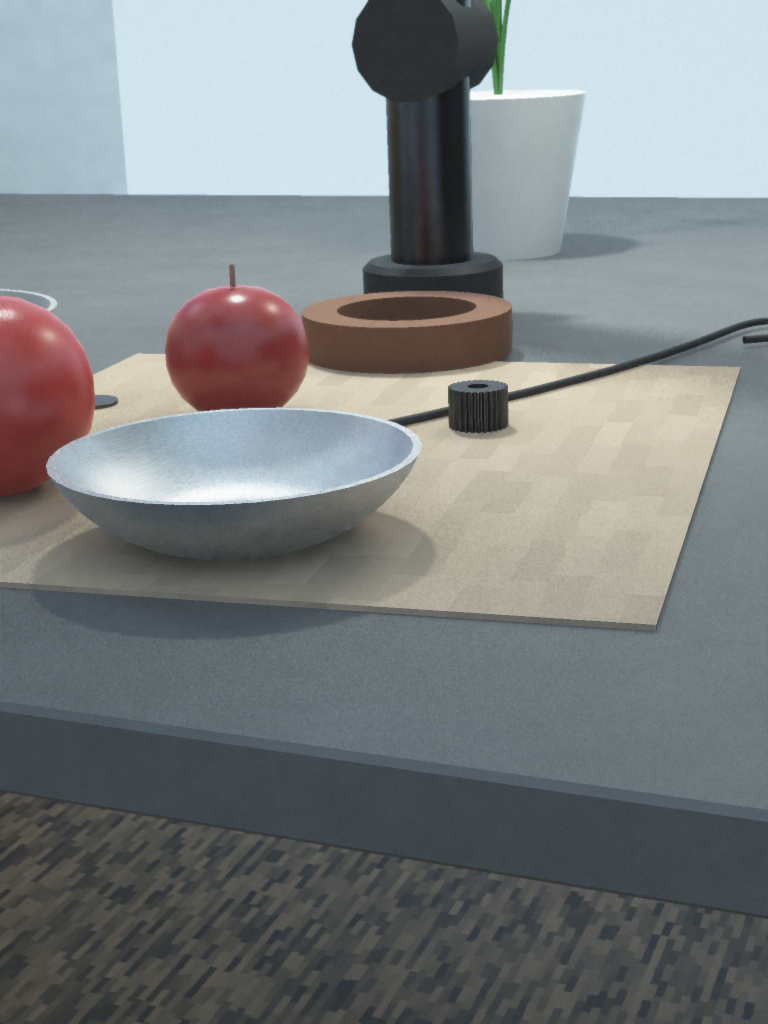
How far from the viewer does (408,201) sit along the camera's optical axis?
3.117 feet

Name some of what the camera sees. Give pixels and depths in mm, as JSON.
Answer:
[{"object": "gear", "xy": [478, 406], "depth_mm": 696}]

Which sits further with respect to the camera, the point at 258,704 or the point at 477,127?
the point at 477,127

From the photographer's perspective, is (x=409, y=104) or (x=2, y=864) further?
(x=2, y=864)

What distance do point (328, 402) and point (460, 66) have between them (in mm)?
260

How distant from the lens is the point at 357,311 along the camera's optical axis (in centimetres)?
89.7

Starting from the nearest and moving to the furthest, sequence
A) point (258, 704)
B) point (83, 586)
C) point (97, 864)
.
point (258, 704) → point (83, 586) → point (97, 864)

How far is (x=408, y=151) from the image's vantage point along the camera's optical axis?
3.088ft

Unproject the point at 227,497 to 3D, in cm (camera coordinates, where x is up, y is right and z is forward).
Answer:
(0.5, -5.9, 60.3)

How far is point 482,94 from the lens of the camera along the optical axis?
4.038 feet

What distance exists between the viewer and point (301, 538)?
1.722 ft

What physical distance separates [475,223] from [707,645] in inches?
30.79

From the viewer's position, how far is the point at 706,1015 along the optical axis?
146.5 centimetres

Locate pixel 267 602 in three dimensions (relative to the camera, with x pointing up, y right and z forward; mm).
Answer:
(-29, -37, 506)

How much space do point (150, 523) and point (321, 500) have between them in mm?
55

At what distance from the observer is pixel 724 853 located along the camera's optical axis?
37.1 cm

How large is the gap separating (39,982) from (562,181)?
0.92 metres

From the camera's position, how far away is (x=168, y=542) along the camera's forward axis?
52.0 cm
